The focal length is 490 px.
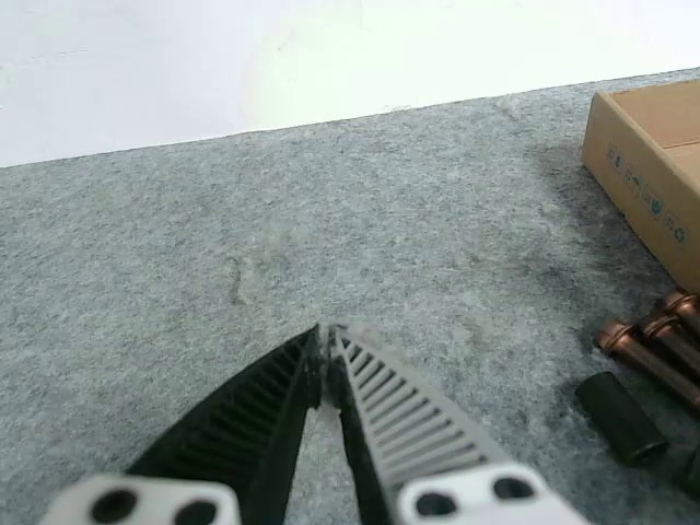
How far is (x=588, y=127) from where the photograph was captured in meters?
0.334

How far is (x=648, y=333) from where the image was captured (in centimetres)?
22.7

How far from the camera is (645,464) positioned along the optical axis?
0.639ft

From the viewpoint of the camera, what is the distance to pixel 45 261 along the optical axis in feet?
1.185

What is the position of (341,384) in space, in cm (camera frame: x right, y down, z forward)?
(-0.2, 2.8, 11.3)

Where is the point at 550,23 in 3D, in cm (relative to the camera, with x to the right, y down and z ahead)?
(16.6, -19.8, 40.9)

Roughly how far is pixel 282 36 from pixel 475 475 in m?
0.408

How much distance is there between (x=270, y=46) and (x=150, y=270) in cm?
21.6

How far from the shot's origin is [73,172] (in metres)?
0.460

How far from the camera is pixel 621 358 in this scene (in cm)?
22.7

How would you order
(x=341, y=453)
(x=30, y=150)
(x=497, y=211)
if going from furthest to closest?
(x=30, y=150) > (x=497, y=211) > (x=341, y=453)

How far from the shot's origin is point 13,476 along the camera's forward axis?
233 mm

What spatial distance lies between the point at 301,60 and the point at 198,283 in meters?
0.223

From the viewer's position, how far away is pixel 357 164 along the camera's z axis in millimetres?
398

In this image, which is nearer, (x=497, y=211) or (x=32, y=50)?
(x=497, y=211)

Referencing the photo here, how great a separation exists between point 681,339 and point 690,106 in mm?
189

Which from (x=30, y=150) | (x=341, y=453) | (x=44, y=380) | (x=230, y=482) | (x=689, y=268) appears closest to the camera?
(x=230, y=482)

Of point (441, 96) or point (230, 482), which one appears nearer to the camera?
point (230, 482)

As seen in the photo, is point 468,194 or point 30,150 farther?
point 30,150

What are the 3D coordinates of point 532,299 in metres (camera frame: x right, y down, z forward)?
(0.098, 0.019, 0.265)

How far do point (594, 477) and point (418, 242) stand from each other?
164mm

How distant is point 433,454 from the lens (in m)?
0.083

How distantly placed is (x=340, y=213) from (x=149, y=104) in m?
0.229
